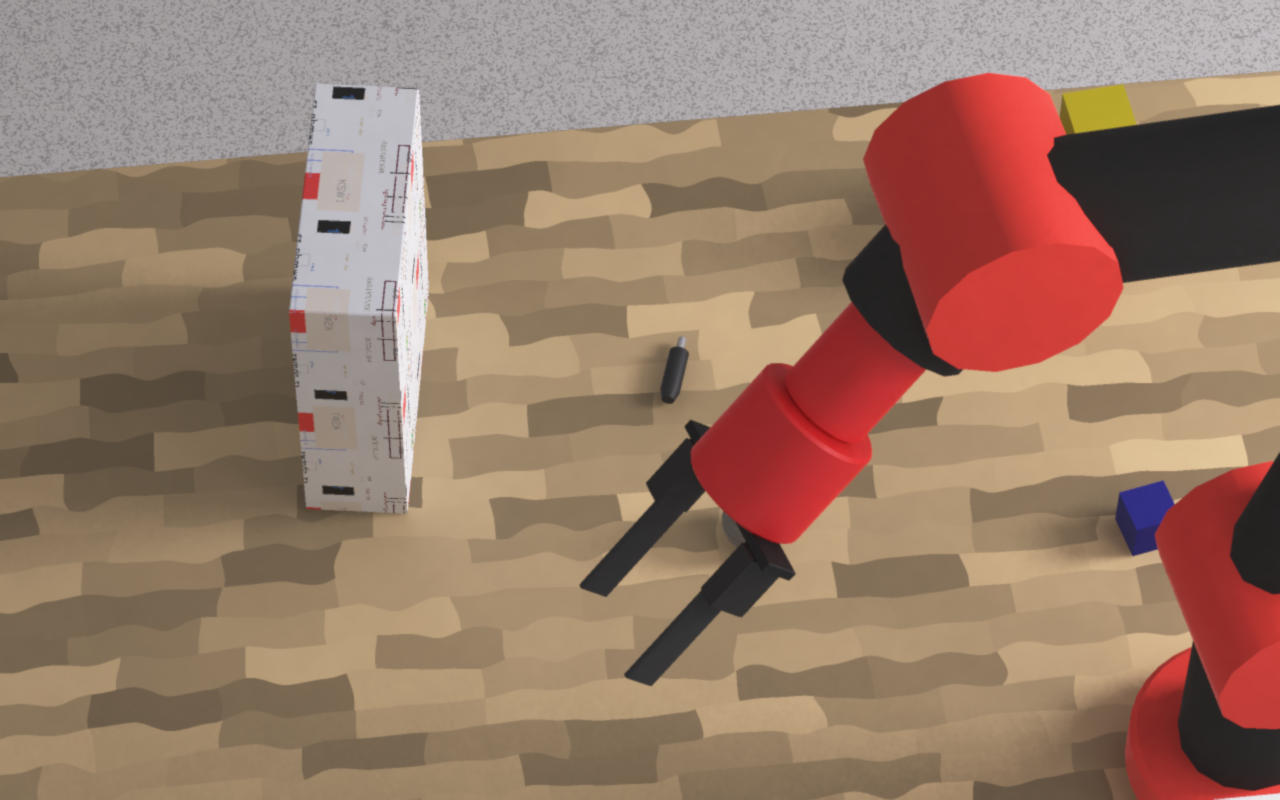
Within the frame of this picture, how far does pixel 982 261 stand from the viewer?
2342 mm

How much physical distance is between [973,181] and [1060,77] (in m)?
1.598

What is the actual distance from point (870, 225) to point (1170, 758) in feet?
1.445

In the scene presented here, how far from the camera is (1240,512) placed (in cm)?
264.5

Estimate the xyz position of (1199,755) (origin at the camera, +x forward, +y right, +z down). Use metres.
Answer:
(2.761, 0.318, 0.202)

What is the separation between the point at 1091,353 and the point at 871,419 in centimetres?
57.1

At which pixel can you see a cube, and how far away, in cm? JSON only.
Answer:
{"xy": [1142, 515], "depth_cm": 288.3}

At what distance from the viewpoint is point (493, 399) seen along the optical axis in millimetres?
2964

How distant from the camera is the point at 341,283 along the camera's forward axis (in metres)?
2.764

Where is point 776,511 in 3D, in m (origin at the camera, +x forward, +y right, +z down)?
(2.448, 0.069, 0.056)

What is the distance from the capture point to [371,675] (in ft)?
9.346

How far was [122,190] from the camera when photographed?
305.5 cm

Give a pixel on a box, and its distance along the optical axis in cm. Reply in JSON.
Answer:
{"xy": [360, 298], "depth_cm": 275.8}

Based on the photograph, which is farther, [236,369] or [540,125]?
[540,125]

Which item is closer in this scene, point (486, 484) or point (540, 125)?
point (486, 484)

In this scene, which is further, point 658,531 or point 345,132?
point 345,132

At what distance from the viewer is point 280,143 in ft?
12.796

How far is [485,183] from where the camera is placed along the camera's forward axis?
306.0 centimetres

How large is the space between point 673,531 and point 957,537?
0.170 meters
